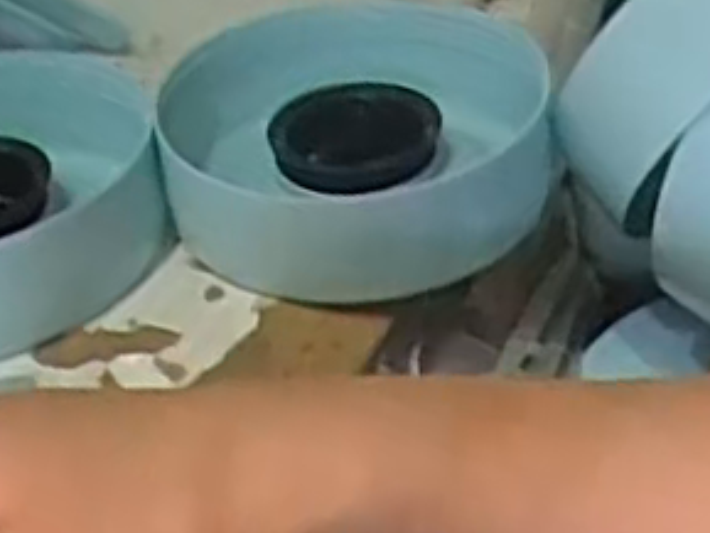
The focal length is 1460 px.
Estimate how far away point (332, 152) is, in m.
0.558
